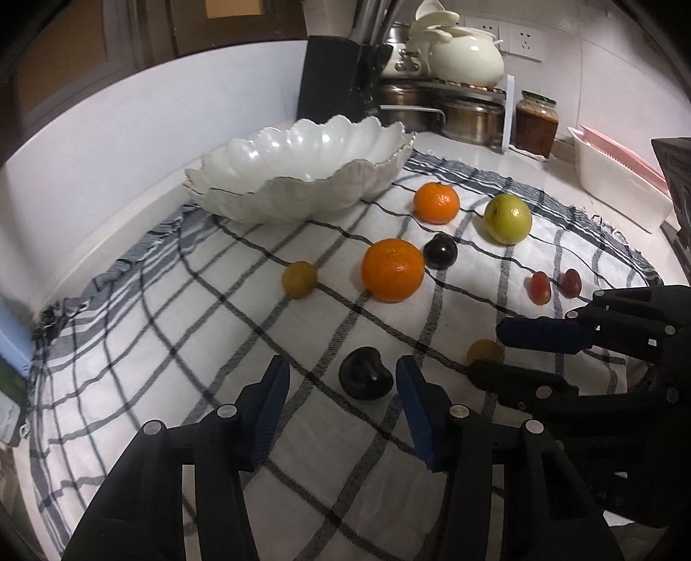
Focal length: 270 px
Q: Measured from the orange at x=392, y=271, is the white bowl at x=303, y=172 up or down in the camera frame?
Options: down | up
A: up
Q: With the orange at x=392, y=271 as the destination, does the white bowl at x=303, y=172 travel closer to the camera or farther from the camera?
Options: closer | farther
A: closer
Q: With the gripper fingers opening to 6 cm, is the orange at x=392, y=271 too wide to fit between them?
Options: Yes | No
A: No
